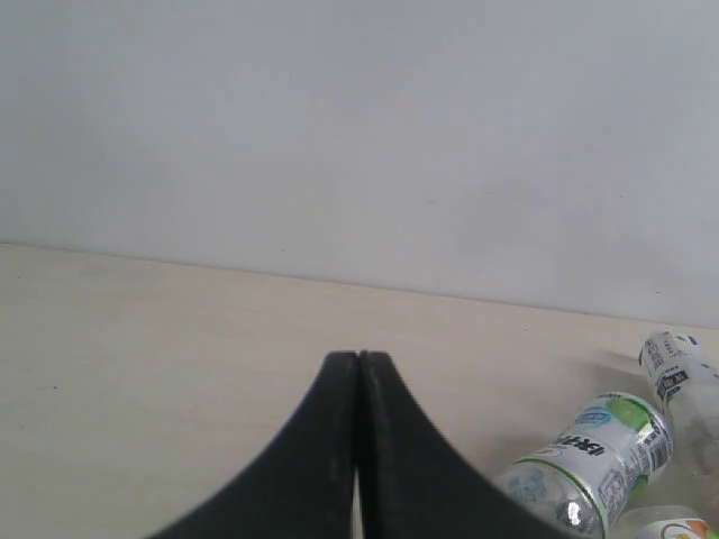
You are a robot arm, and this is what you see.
### How far must the end effector travel sideways and vertically to aim directly at the bottle at pixel (578, 482)?
right: 0.13m / down: 0.19m

### What distance is the bottle at pixel (578, 482) from the camera at?
0.34m

